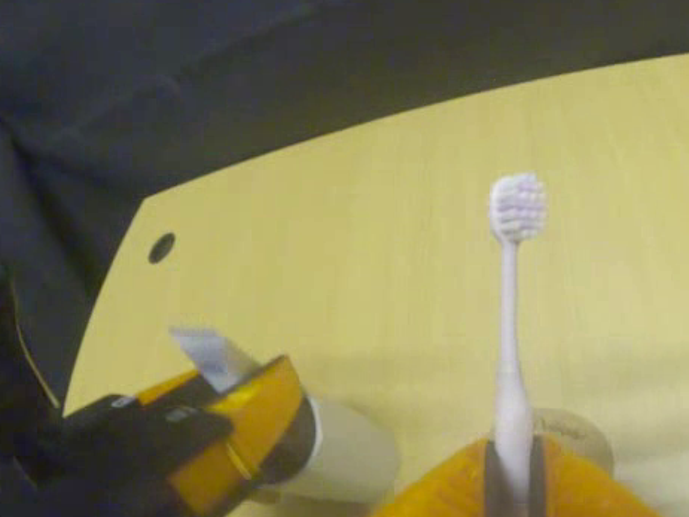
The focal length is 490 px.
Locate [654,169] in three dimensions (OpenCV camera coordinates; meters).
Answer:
(0.269, -0.092, 0.353)

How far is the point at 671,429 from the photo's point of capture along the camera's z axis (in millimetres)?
231

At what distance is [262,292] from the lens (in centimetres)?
51.8

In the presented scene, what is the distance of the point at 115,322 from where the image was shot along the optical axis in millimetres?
670

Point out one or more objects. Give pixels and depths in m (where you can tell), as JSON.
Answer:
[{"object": "white toothbrush", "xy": [511, 318]}, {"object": "cup", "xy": [345, 452], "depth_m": 0.266}]

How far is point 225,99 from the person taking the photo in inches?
25.23

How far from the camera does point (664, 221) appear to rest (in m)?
0.318

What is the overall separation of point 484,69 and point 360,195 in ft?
0.741

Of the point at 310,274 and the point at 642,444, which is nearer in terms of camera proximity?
the point at 642,444

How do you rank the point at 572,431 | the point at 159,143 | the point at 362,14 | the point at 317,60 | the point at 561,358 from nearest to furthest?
the point at 572,431 < the point at 561,358 < the point at 362,14 < the point at 317,60 < the point at 159,143

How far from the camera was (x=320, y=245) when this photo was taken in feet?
1.697

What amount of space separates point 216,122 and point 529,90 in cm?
45.0

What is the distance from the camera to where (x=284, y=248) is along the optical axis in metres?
0.549

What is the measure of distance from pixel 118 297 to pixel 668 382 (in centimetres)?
73.9

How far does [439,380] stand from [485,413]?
0.158 feet

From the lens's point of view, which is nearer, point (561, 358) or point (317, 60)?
point (561, 358)

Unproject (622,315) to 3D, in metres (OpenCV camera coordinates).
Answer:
(0.193, 0.048, 0.295)

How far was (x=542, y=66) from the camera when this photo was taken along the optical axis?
0.490 m
